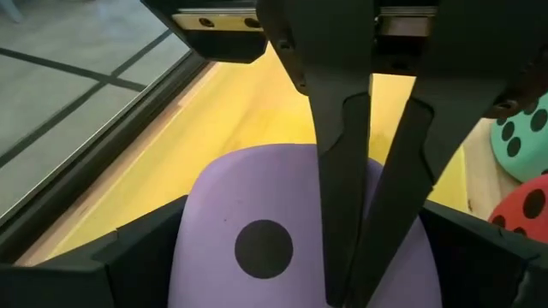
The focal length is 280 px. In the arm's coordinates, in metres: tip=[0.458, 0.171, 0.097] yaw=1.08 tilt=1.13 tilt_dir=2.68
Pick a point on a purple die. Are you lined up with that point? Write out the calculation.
Purple die: at (249, 215)
Where the gripper would land if lowered straight down: (301, 205)
Gap right in the image ≈ -0.016 m
Gap up in the image ≈ -0.021 m
Image right, in the arm's axes = (cos(yaw), sin(yaw)) = (cos(1.08), sin(1.08)) = (0.471, 0.882)
Image up, in the arm's axes = (-sin(yaw), cos(yaw)) = (-0.882, 0.471)
Move = gap right * image right + gap up * image up = -0.016 * (0.471, 0.882) + (-0.021) * (-0.882, 0.471) = (0.011, -0.024) m
New position = tip + move = (0.458, 0.171) + (0.011, -0.024) = (0.469, 0.147) m
Length of the move = sqrt(0.011^2 + (-0.024)^2) = 0.026 m
Lined up (within 0.02 m)? 0.026 >= 0.02, so no
